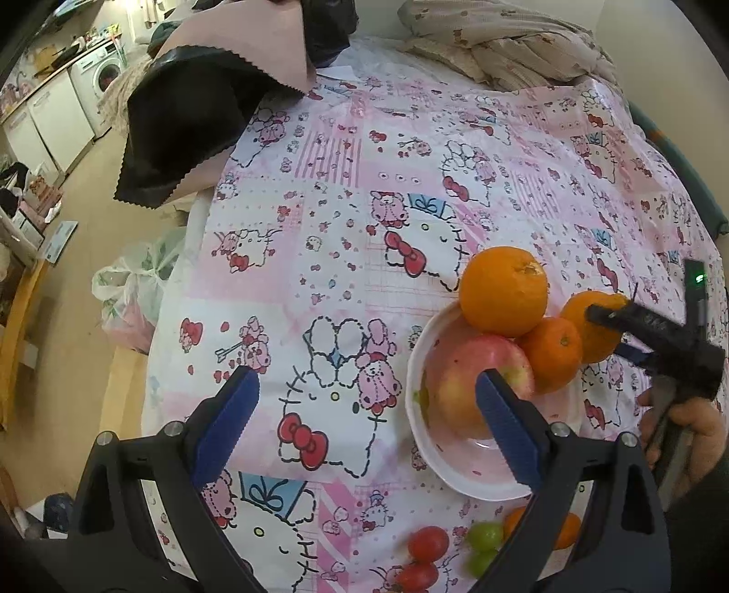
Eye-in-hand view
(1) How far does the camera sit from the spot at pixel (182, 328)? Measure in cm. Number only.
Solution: 22.4
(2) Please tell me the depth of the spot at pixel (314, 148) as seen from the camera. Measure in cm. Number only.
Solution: 34.7
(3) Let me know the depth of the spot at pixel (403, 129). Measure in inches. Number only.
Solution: 15.7
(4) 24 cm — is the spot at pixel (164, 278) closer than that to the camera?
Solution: no
